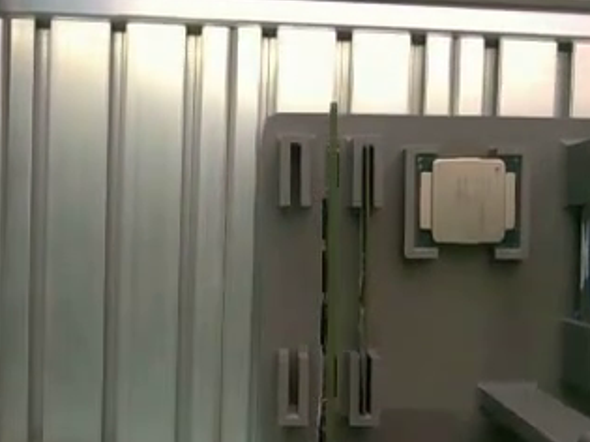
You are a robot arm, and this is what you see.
Operator: how far away is the spot at 366,323 from the camera in this shot
Answer in a sentence.
Robot: I'd say 38.7 cm.
Operator: What's the distance to the spot at 482,324 from the camera position? Tell me briefly.
Robot: Somewhere near 39.0 cm.
Operator: I'd like the distance from the camera to the spot at 0,412. Answer in a sentence.
Robot: That's 38.9 cm.
Operator: what is distance of the spot at 472,345 to the camera
Tell me briefly.
Robot: Looks like 39.0 cm.
Operator: what is distance of the spot at 81,240 to the camera
Tell me briefly.
Robot: About 39.2 cm.
Operator: Can you tell how far the spot at 497,424 is from the camera? Tell me briefly.
Robot: Somewhere near 39.0 cm.
Operator: I'd like the distance from the camera to the spot at 446,220. Tell me briefly.
Robot: Roughly 37.7 cm.
